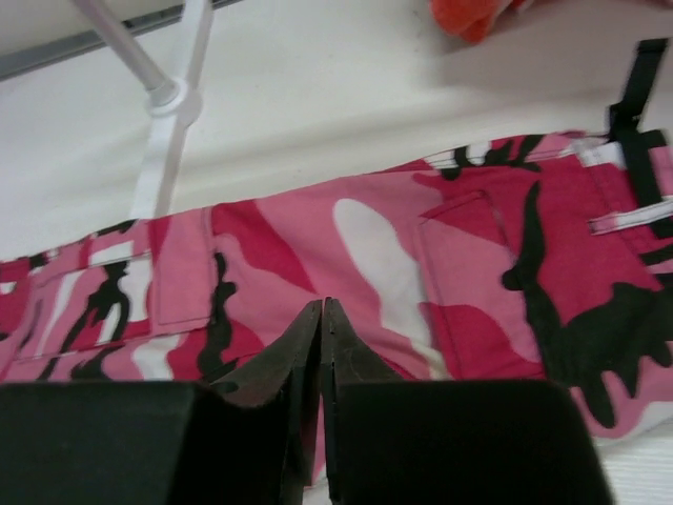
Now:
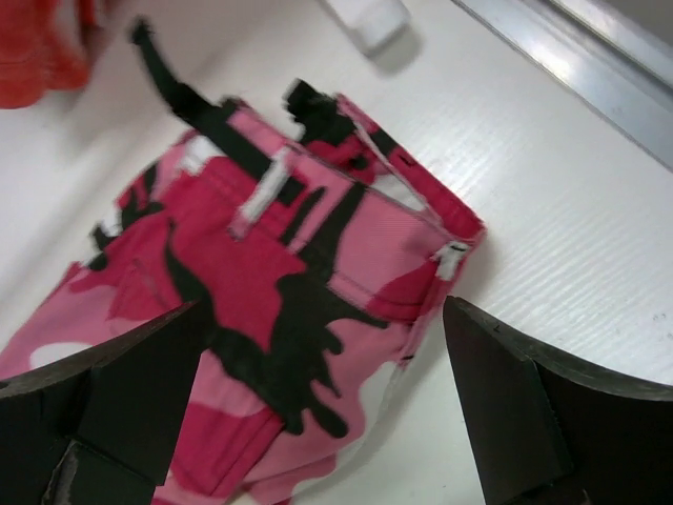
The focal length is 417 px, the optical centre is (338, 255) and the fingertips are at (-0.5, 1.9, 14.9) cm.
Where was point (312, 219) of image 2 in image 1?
out of view
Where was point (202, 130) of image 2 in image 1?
[615, 140]
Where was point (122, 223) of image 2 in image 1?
[485, 159]
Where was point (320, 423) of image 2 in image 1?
[587, 404]
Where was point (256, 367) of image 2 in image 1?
[548, 330]
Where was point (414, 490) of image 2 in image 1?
out of view
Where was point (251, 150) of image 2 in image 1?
[650, 181]
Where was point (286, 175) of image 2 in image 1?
[666, 214]
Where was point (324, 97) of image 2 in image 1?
out of view
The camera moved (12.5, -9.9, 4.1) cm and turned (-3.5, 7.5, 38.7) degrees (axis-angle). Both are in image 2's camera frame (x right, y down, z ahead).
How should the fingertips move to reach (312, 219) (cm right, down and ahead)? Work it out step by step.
Match in image 1: out of view, so can't triangulate
Depth by eye ≈ 19.8 cm
Right of the camera = (x - centre x) × depth / focal length = (312 - 338) × 19.8 / 417 = -1.2 cm
Down from the camera = (y - centre y) × depth / focal length = (219 - 255) × 19.8 / 417 = -1.7 cm
Offset = (right, down, depth) - fingertips = (-1.2, -1.7, 19.8) - (-0.5, 1.9, 14.9) = (-0.7, -3.6, 4.9) cm
Between the fingers? no
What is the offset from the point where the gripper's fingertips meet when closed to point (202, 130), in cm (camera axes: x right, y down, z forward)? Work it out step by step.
Match in image 1: (615, 140)
Lens distortion: small
Corrected for the turn = (615, 140) rotated by (3.5, -7.5, -38.7) degrees = (420, -6)
Disparity in x = 420 - 202 = 218 px
Pixels from centre = 420 - 338 = 82 px
Depth = (focal length × move right - pixels from centre × move ahead) / disparity = (417 × 12.5 - 82 × 4.1) / 218 = (5212.5 - 336.2) / 218 = 4876.3 / 218 = 22.4 cm
Right of the camera = (x - centre x) × depth / focal length = (202 - 338) × 22.4 / 417 = -7.3 cm
Down from the camera = (y - centre y) × depth / focal length = (130 - 255) × 22.4 / 417 = -6.7 cm
Offset = (right, down, depth) - fingertips = (-7.3, -6.7, 22.4) - (-0.5, 1.9, 14.9) = (-6.8, -8.6, 7.5) cm
Between the fingers? no
